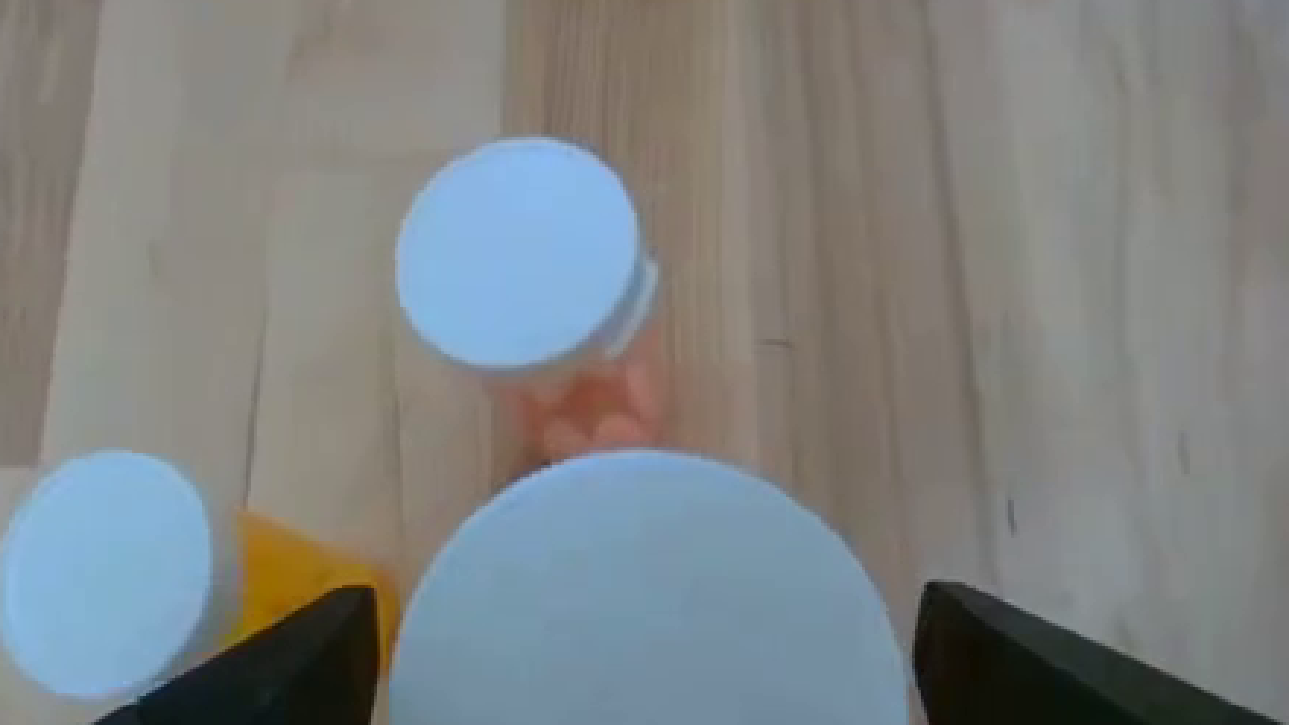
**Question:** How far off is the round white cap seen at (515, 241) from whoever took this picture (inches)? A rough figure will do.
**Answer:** 4 inches

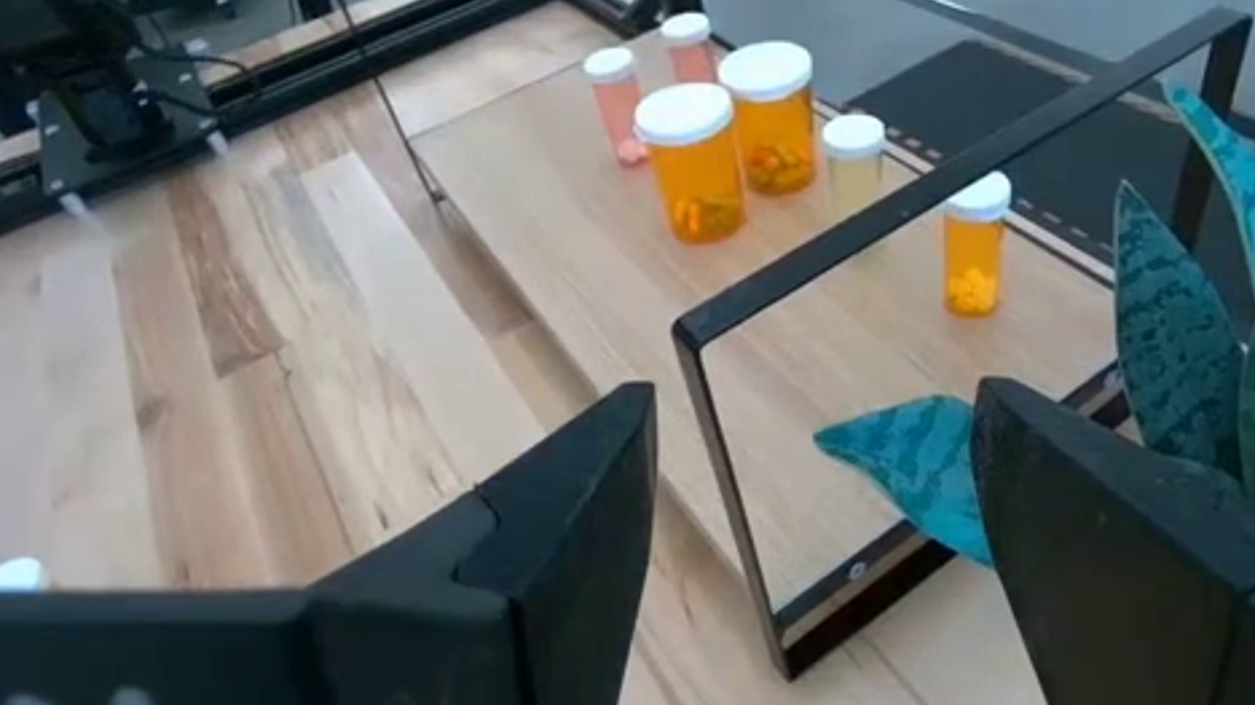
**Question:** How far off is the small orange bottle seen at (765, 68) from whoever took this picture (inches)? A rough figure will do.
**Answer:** 16 inches

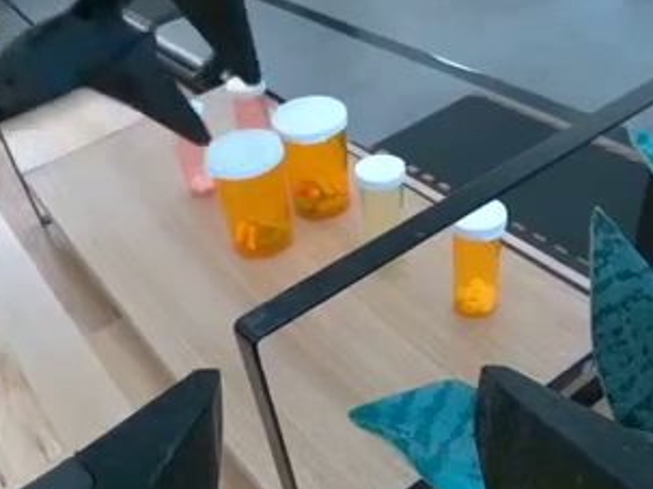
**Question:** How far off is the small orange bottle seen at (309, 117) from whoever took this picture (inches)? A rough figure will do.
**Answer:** 16 inches

